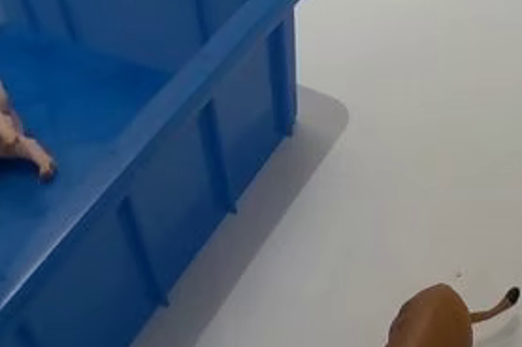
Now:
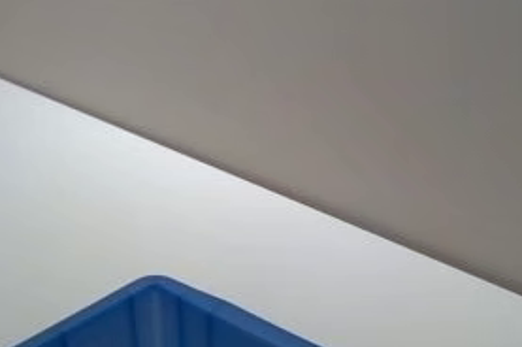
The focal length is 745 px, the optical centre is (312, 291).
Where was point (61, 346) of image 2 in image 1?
out of view
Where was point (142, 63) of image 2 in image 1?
out of view
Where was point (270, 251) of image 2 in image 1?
out of view
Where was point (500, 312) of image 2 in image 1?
out of view
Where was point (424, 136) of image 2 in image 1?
out of view
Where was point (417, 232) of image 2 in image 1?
out of view
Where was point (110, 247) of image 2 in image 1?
out of view
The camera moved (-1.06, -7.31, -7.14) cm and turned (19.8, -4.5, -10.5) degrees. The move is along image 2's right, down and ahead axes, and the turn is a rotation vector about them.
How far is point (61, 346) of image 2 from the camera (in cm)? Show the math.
In image 1: out of view, so can't triangulate
Depth ≈ 38.3 cm
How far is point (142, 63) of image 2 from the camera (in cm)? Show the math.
In image 1: out of view, so can't triangulate
Depth ≈ 75.2 cm
